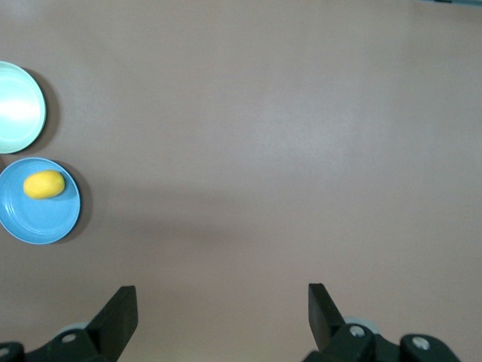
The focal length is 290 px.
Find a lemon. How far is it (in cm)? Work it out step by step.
Pixel: (46, 184)
Opposite edges: (41, 171), (46, 197)
Apparent size = sqrt((46 - 41)^2 + (197 - 171)^2) = 26 px
Physical size: about 5.7 cm
Distance = focal length * physical size / apparent size = 290 * 5.7 / 26 = 63.6 cm
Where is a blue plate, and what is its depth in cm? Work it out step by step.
Pixel: (35, 222)
Opposite edges: (40, 157), (40, 243)
Apparent size = 243 - 157 = 86 px
Physical size: about 19.7 cm
Distance = focal length * physical size / apparent size = 290 * 19.7 / 86 = 66.4 cm
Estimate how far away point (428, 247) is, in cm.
64.9
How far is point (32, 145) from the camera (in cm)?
67.1
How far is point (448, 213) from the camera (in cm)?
64.0
